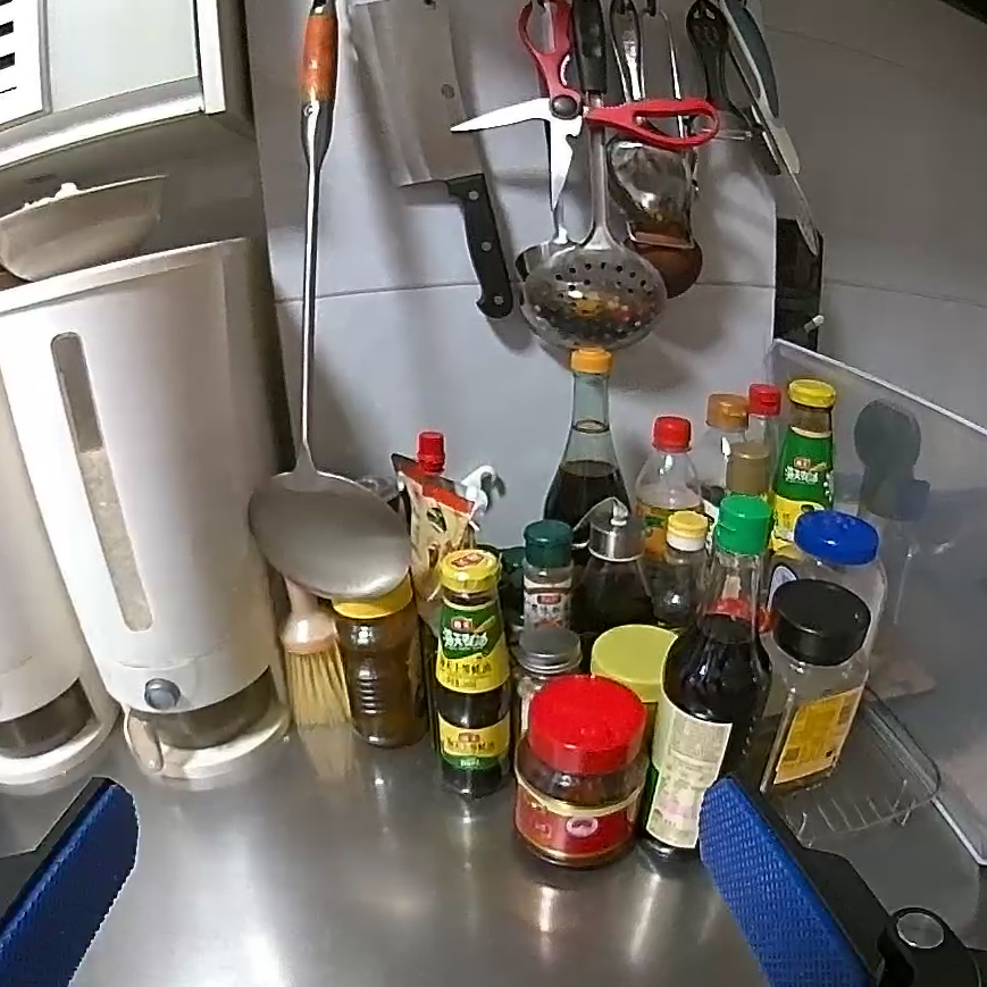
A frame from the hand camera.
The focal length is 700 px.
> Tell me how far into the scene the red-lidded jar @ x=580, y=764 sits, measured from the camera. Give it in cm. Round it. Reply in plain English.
In this image, the depth of the red-lidded jar @ x=580, y=764 is roughly 39 centimetres.
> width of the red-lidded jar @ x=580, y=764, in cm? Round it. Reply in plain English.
The red-lidded jar @ x=580, y=764 has a width of 8 centimetres.
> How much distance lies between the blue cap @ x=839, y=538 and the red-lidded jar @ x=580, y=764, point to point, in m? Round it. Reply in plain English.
distance from the blue cap @ x=839, y=538 to the red-lidded jar @ x=580, y=764 is roughly 0.24 metres
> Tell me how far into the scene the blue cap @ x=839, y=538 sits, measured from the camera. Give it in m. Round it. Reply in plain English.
The camera is separated from the blue cap @ x=839, y=538 by 0.42 metres.
